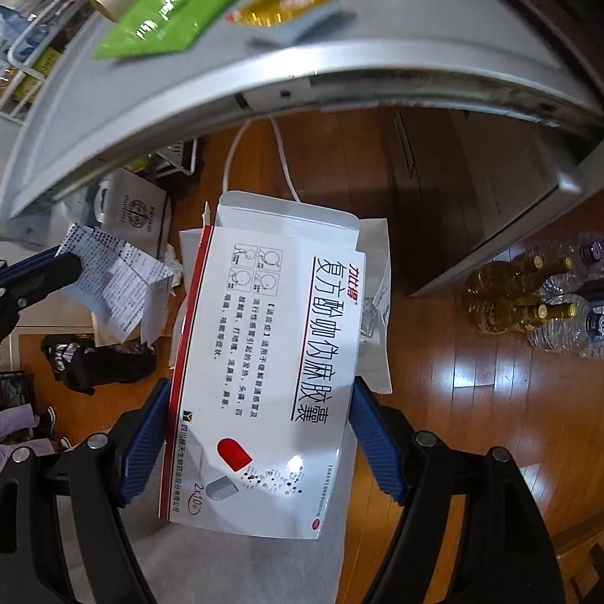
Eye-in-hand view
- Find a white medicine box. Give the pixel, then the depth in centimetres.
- x=270, y=352, 10.5 cm
